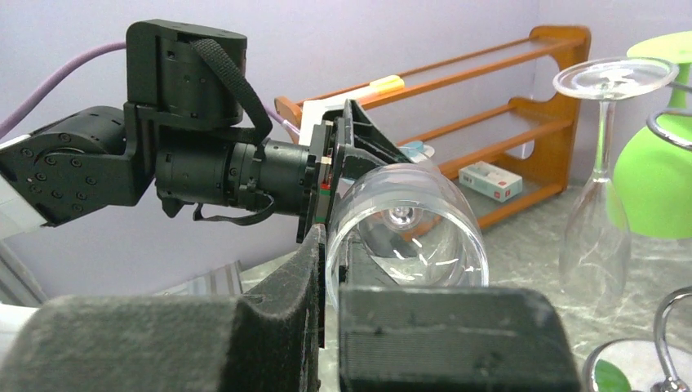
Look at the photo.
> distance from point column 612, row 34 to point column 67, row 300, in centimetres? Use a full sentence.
The Euclidean distance from point column 612, row 34 to point column 67, row 300 measures 77.8 centimetres.
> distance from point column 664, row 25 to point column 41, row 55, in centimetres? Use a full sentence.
The Euclidean distance from point column 664, row 25 to point column 41, row 55 measures 87.4 centimetres.
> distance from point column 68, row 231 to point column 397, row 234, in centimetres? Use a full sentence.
The Euclidean distance from point column 68, row 231 to point column 397, row 234 measures 61.1 centimetres.
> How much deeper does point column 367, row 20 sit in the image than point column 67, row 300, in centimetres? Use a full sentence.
The front-to-back separation from point column 67, row 300 back to point column 367, row 20 is 55.4 centimetres.
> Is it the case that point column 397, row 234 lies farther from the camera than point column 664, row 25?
No.
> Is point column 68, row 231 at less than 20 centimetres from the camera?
No.
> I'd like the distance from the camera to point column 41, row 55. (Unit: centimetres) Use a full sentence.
The distance between the lens and point column 41, row 55 is 45.5 centimetres.
